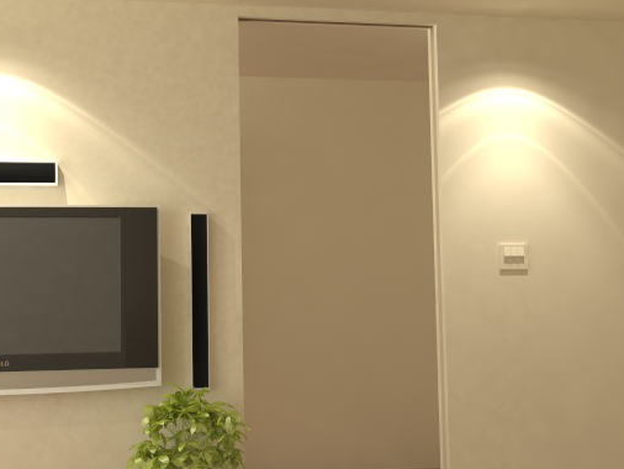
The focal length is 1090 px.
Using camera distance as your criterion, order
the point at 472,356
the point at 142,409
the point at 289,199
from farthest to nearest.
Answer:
the point at 289,199 > the point at 472,356 > the point at 142,409

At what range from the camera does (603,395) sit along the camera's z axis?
5.23 m

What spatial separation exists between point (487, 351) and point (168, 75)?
1.92 m

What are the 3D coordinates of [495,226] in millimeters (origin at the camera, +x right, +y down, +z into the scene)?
(847, -39, 5138)

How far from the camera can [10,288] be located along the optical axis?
4.42 metres

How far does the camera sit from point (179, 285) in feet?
15.5

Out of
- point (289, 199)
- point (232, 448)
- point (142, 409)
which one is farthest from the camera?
point (289, 199)

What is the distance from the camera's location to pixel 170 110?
4.76 meters

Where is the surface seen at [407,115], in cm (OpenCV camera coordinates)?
(74, -93, 854)

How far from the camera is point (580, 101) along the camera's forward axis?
17.4ft

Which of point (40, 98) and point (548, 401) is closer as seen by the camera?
point (40, 98)

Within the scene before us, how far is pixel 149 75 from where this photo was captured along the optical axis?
475 cm

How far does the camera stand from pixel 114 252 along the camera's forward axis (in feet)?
14.9

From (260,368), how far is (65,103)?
12.6 ft

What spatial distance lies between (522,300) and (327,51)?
171cm

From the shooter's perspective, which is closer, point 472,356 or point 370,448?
point 472,356

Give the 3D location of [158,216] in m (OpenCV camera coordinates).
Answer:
(-0.65, -0.08, 4.61)

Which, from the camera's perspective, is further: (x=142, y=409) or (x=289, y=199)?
(x=289, y=199)

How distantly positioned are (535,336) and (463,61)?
4.34 ft

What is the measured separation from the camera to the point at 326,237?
27.2ft

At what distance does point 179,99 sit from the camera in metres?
4.78

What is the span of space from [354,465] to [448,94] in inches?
155

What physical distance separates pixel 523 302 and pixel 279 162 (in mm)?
3439
